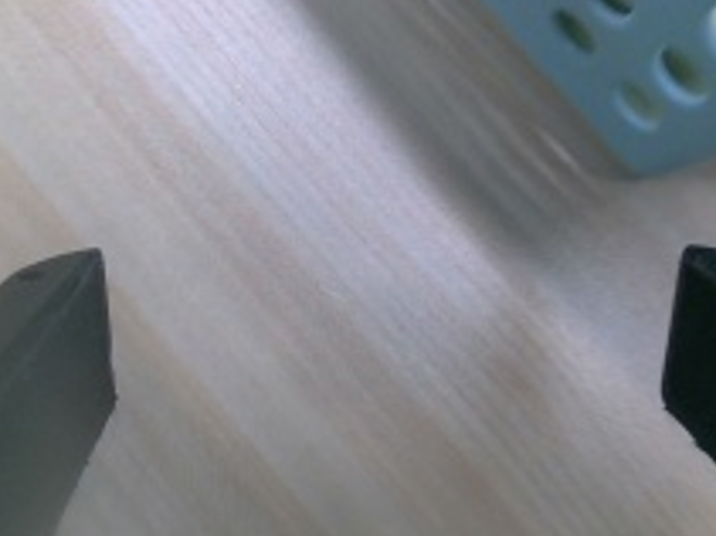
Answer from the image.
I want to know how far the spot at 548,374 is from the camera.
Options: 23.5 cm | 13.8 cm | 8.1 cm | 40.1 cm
13.8 cm
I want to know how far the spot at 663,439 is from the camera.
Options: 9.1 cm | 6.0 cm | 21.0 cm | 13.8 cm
13.8 cm
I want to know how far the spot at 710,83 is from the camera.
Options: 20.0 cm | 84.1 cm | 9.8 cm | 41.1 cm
9.8 cm
